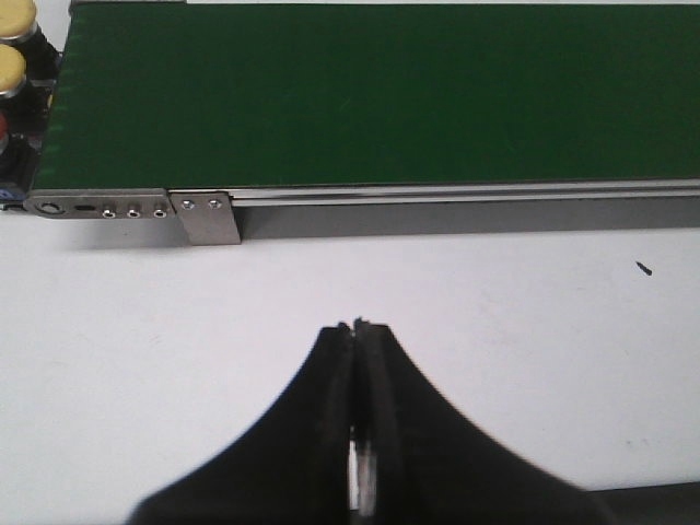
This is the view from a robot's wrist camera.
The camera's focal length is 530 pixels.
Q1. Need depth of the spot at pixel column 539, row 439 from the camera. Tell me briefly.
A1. I'd say 32.7 centimetres.

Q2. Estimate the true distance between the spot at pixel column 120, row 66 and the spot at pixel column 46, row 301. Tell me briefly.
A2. Just about 15.9 centimetres.

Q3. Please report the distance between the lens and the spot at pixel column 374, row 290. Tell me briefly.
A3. That's 36.4 centimetres.

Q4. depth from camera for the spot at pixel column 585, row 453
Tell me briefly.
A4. About 32.4 centimetres.

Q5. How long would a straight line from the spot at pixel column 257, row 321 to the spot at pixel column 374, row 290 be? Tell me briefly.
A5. ~8.0 centimetres

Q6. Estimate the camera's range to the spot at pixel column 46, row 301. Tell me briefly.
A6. Depth: 34.8 centimetres.

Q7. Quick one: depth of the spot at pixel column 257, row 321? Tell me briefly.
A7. The camera is 35.0 centimetres from the spot at pixel column 257, row 321.

